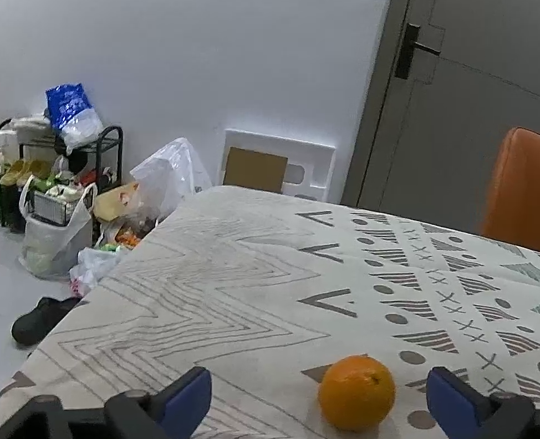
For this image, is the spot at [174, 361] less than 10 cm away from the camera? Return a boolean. false
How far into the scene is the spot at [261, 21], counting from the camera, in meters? 1.520
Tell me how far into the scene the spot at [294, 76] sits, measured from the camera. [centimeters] 158.9
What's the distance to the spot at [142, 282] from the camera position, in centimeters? 29.8
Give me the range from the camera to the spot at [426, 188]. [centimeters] 167.2
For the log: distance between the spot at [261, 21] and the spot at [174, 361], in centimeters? 156.1
